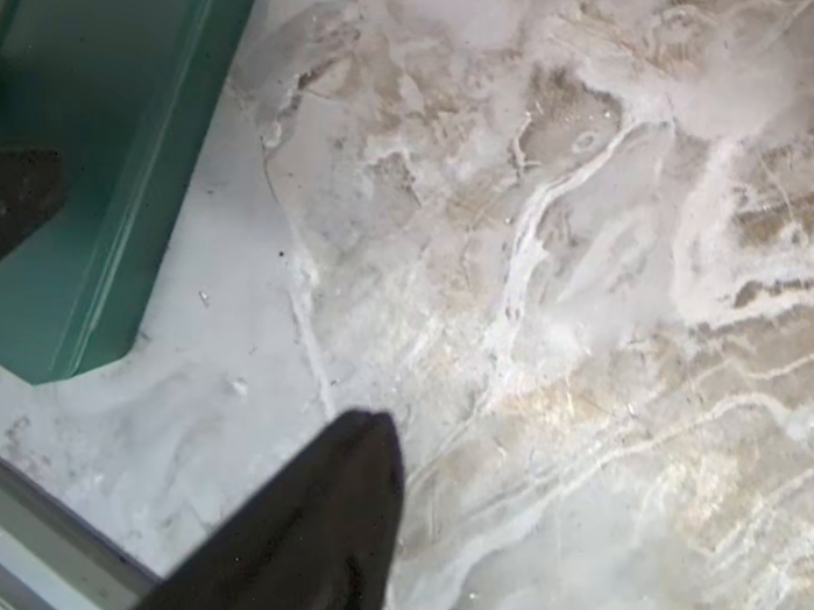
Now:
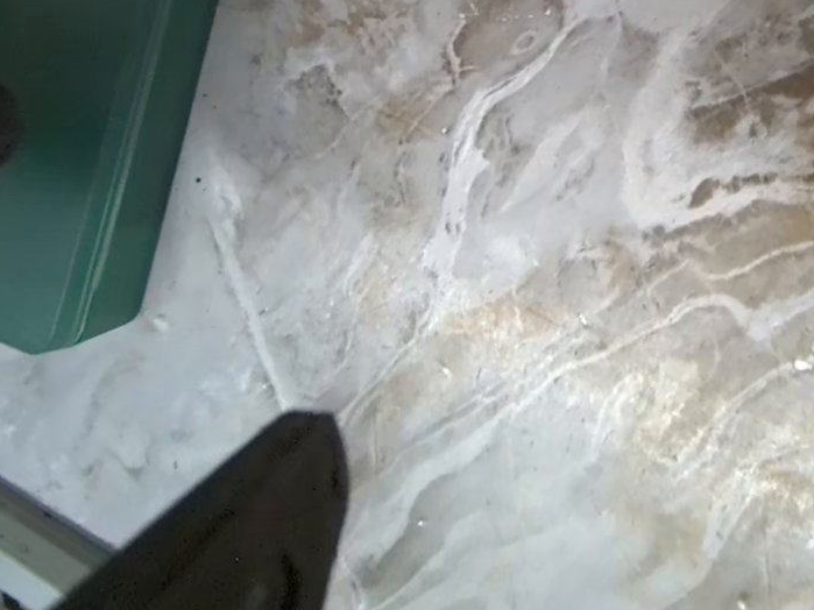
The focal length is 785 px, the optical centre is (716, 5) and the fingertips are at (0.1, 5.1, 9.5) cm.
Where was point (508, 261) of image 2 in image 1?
[562, 348]
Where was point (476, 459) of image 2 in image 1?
[526, 537]
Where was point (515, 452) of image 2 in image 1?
[562, 533]
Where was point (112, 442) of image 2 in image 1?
[190, 498]
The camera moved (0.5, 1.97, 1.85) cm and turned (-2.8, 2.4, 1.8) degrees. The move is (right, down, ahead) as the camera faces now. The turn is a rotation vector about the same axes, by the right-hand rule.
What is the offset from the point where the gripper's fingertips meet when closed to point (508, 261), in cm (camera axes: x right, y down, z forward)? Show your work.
Same point in image 1: (562, 348)
Lens distortion: small, but non-square pixels can throw off triangulation
Depth by eye ~ 22.4 cm
Right of the camera ~ -5.9 cm
Down from the camera ~ 6.8 cm
Offset = (right, down, depth) - fingertips = (-5.9, 6.8, 22.4) - (0.1, 5.1, 9.5) = (-6.0, 1.7, 12.9) cm
Would the fingertips close on that exact spot? no
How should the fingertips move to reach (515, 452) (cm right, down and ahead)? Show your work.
Same point in image 1: (562, 533)
Lens distortion: small, but non-square pixels can throw off triangulation
Depth by eye ~ 21.8 cm
Right of the camera ~ -5.6 cm
Down from the camera ~ 11.6 cm
Offset = (right, down, depth) - fingertips = (-5.6, 11.6, 21.8) - (0.1, 5.1, 9.5) = (-5.7, 6.5, 12.3) cm
Would the fingertips close on that exact spot? no
